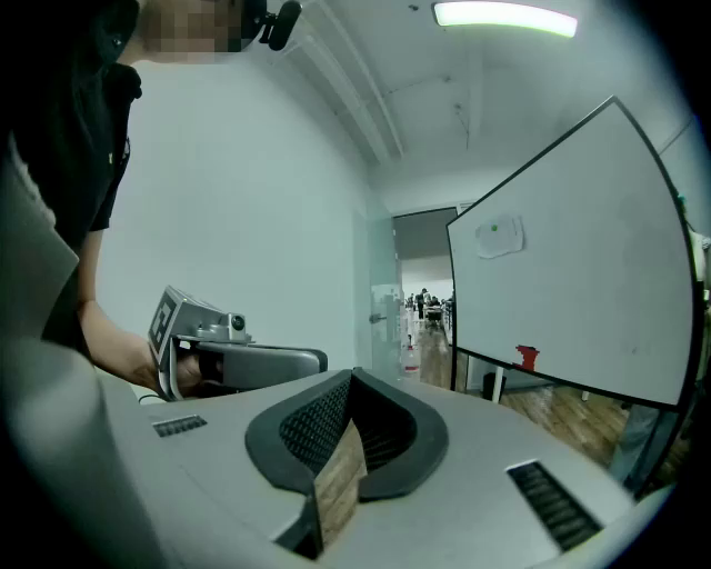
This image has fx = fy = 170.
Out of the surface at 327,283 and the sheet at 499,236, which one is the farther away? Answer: the surface at 327,283
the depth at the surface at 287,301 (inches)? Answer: roughly 38.1 in
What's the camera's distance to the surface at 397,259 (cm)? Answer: roughly 219.5 cm
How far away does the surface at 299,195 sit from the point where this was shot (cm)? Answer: roughly 110.2 cm
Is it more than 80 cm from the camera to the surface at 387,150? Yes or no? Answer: yes
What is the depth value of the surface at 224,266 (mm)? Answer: roughly 656 mm
